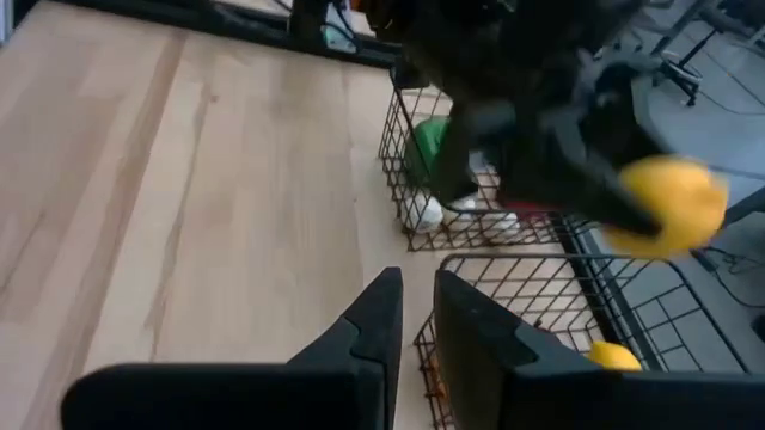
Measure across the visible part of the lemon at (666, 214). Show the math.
Real span ≈ 5.6 cm
Endpoints: (656, 256), (681, 159)
Apparent span = √((681 - 656)² + (256 - 159)²) = 100 px
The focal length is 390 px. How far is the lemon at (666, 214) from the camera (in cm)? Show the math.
Distance = focal length · real span / apparent span = 390 · 5.6 / 100 = 21.8 cm
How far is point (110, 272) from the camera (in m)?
0.346
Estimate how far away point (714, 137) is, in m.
3.210
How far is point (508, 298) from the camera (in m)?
0.464
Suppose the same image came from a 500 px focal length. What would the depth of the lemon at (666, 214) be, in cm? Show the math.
Distance = focal length · real span / apparent span = 500 · 5.6 / 100 = 28.0 cm
